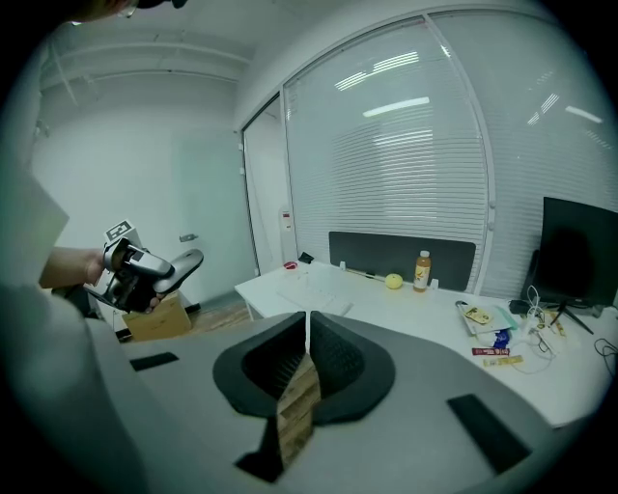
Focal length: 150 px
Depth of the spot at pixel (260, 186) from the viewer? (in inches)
Around 83.1 in.
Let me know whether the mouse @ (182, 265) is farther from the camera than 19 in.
No.
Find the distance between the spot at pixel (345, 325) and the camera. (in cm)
Maybe 8.2 cm.
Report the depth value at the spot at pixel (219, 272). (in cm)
169.1 cm, roughly.
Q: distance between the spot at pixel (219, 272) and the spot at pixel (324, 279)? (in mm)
It comes to 1528 mm.
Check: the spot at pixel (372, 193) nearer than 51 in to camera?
Yes.
